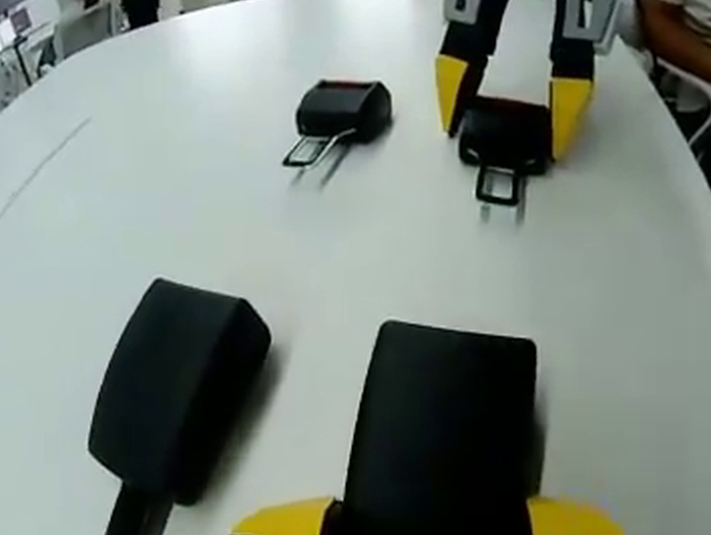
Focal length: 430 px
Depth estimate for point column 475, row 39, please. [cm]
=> About 21.5 cm.
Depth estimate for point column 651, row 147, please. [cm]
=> 22.8 cm from the camera.
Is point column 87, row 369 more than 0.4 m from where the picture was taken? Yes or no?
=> No.
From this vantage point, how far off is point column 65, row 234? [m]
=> About 0.253 m from the camera.
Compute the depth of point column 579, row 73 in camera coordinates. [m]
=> Point column 579, row 73 sits about 0.185 m away.
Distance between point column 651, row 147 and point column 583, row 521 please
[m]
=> Just about 0.256 m.
